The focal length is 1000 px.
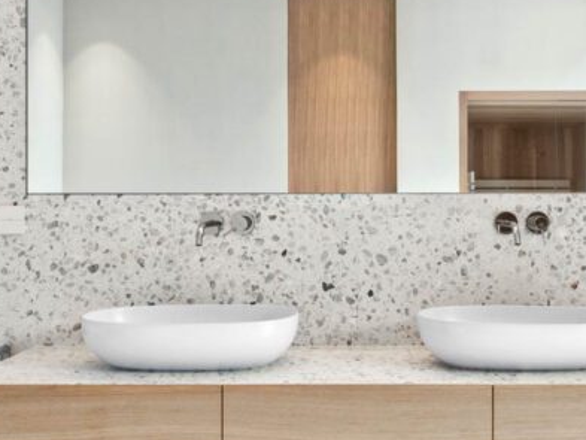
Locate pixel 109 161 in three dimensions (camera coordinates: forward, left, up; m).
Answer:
(3.60, 0.65, 0.21)

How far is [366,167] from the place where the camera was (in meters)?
3.52

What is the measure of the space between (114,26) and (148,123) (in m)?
0.37

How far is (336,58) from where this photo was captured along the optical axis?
3.51 meters

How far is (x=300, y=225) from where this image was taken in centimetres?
356

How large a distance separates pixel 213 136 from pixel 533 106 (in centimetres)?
114

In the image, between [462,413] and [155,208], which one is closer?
[462,413]

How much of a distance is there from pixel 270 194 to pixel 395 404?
3.24 feet

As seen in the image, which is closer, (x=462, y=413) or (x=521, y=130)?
(x=462, y=413)

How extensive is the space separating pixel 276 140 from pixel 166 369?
3.07 ft

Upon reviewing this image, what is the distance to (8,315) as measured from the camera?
3.61m

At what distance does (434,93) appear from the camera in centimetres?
350

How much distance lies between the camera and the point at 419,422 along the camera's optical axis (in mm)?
2882

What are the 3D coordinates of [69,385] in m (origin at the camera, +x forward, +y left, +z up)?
(2.95, 0.64, -0.47)

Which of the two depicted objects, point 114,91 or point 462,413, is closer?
point 462,413

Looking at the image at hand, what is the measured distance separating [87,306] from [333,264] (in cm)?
88

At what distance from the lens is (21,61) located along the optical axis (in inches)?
141

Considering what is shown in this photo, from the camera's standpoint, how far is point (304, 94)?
3.53 meters

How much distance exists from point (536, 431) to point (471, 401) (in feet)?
0.67

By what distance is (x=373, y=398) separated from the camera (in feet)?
9.50

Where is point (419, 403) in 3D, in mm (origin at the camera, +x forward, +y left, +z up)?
(2885, -368, -528)
